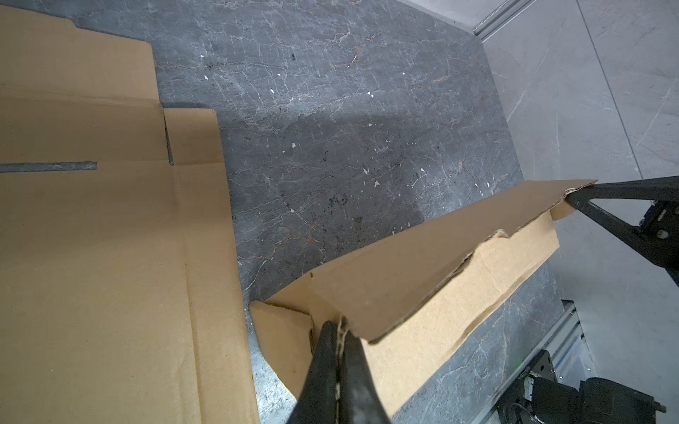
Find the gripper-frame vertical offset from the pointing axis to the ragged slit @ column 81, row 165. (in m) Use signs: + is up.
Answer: 0.024
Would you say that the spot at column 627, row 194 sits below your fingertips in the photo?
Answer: No
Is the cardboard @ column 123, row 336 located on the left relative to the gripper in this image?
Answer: Yes
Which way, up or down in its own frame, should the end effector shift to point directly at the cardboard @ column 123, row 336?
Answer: down
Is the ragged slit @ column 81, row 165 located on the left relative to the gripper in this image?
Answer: Yes
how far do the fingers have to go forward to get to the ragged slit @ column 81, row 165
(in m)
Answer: 0.129
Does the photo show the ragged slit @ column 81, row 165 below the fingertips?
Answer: No
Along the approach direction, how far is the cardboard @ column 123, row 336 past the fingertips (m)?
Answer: 0.064
